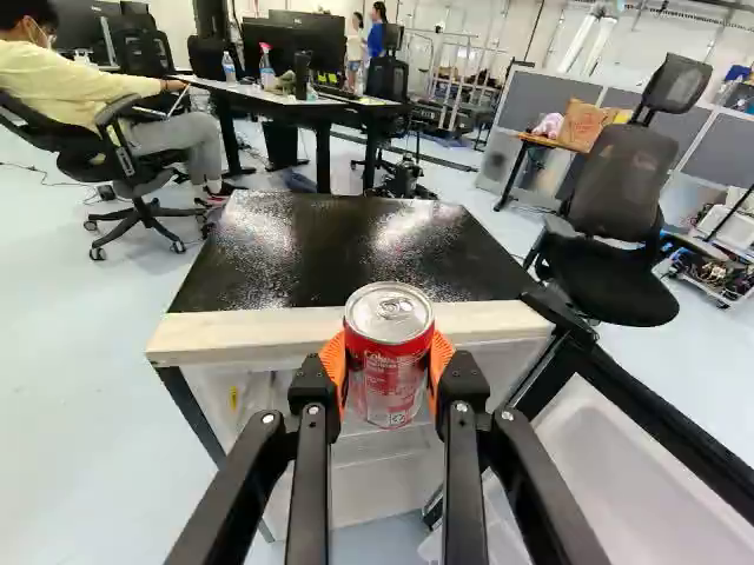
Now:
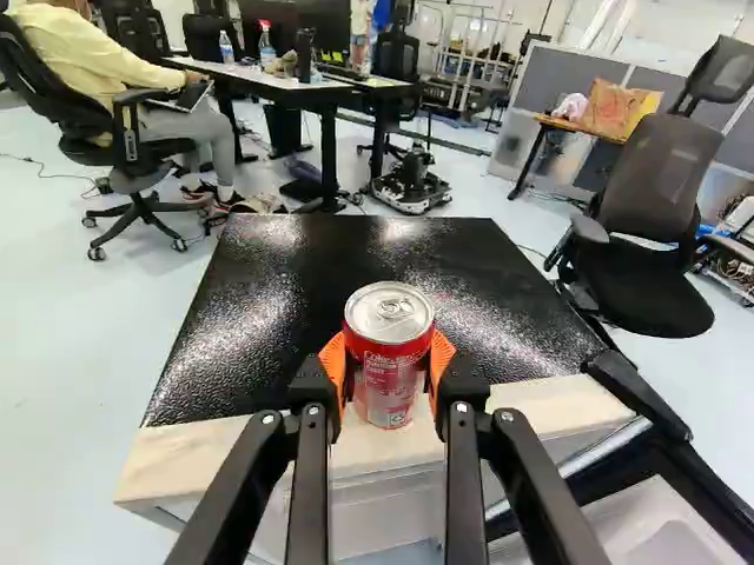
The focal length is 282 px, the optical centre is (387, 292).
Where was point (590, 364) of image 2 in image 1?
[523, 293]
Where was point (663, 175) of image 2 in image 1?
[626, 180]
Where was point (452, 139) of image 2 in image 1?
[442, 156]
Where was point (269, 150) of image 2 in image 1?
[266, 163]
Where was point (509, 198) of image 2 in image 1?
[495, 209]
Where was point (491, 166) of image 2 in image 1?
[479, 181]
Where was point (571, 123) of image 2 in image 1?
[551, 139]
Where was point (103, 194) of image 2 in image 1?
[104, 201]
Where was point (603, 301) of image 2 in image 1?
[575, 294]
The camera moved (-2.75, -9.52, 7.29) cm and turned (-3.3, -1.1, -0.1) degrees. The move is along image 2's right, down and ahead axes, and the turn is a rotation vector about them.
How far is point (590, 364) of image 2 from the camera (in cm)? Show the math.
Match in image 1: (523, 293)
Lens distortion: small
Corrected for the turn = (523, 293) rotated by (3.3, 1.1, 0.1) degrees = (530, 277)
Shift in y = 277 - 364 = -87 px
Pixels from centre = 277 - 292 = -15 px
Depth = (focal length · move down - pixels from centre · move ahead) / shift = (282 · (-9.52) - (-15) · 7.29) / (-87) = (-2684.64 - (-109.35)) / (-87) = -2575.29 / (-87) = 29.6 cm
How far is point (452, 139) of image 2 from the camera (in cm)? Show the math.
Match in image 1: (442, 156)
Lens distortion: small
Corrected for the turn = (442, 156) rotated by (3.3, 1.1, 0.1) degrees = (450, 135)
Shift in y = 135 - 139 = -4 px, too small to triangulate
Depth ≈ 422.3 cm
